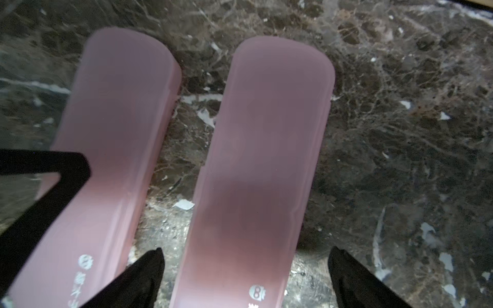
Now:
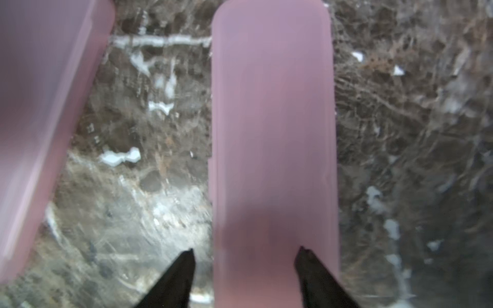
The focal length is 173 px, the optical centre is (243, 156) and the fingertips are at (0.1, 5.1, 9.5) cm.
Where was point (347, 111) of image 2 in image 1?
[398, 155]
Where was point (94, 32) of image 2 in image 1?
[169, 97]
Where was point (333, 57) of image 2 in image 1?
[382, 106]
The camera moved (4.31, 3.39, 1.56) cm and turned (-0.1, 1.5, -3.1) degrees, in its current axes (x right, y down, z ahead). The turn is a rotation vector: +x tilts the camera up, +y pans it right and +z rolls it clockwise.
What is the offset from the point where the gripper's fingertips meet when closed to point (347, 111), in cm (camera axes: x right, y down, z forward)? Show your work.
Match in image 1: (398, 155)
Lens distortion: small
With the camera's turn undone = (398, 155) rotated by (0.1, -1.5, 3.1) degrees = (390, 163)
Shift in y = 163 − 111 = 52 px
Pixels from centre = 163 − 156 = 7 px
Depth = (focal length × move down − pixels from centre × move ahead) / shift = (173 × 3.39 − 7 × 1.56) / 52 = (586.47 − 10.92) / 52 = 575.55 / 52 = 11.1 cm
Right of the camera ≈ 6.6 cm
Down from the camera ≈ -2.7 cm
Offset = (right, down, depth) − fingertips = (6.6, -2.7, 11.1) − (0.1, 5.1, 9.5) = (6.5, -7.8, 1.6) cm
Between the fingers? no
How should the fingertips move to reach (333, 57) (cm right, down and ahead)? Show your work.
Match in image 1: (382, 106)
Lens distortion: small
With the camera's turn undone = (382, 106) rotated by (0.1, -1.5, 3.1) degrees = (377, 114)
Shift in y = 114 − 57 = 57 px
Pixels from centre = 114 − 156 = -42 px
Depth = (focal length × move down − pixels from centre × move ahead) / shift = (173 × 3.39 − (-42) × 1.56) / 57 = (586.47 − (-65.52)) / 57 = 651.99 / 57 = 11.4 cm
Right of the camera ≈ 5.9 cm
Down from the camera ≈ -6.1 cm
Offset = (right, down, depth) − fingertips = (5.9, -6.1, 11.4) − (0.1, 5.1, 9.5) = (5.8, -11.2, 1.9) cm
Between the fingers? no
